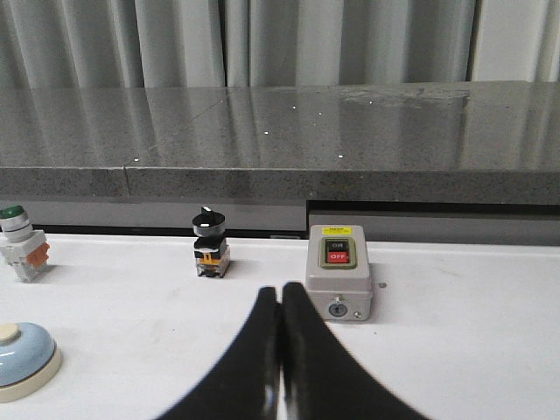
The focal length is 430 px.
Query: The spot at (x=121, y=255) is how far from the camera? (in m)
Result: 0.524 m from the camera.
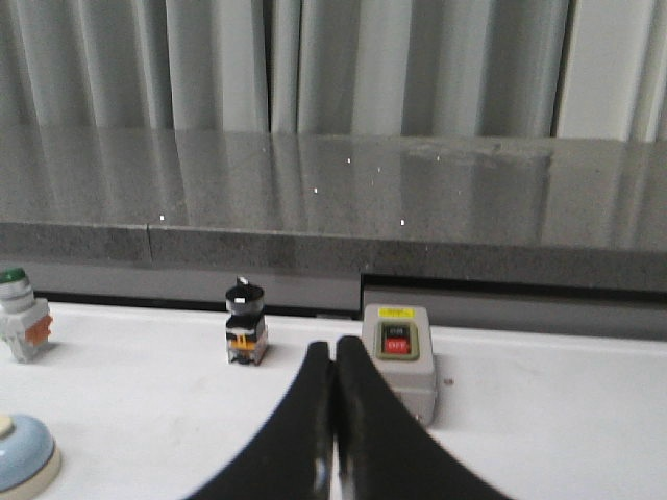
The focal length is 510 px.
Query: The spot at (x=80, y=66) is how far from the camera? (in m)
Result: 1.167 m from the camera.
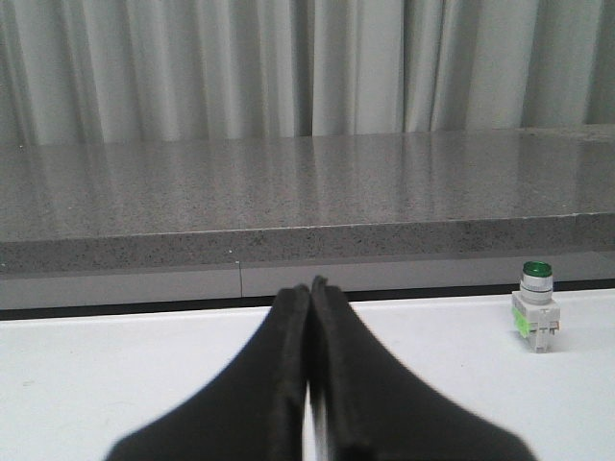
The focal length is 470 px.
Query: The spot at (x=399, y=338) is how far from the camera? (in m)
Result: 0.474 m from the camera.
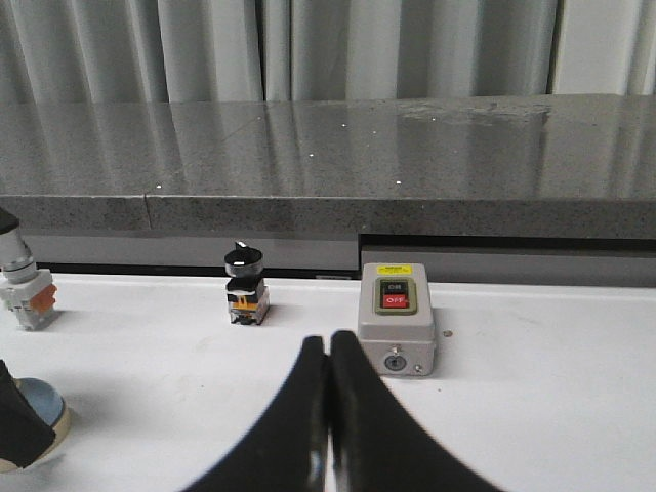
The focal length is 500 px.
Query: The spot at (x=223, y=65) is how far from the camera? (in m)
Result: 1.085 m from the camera.
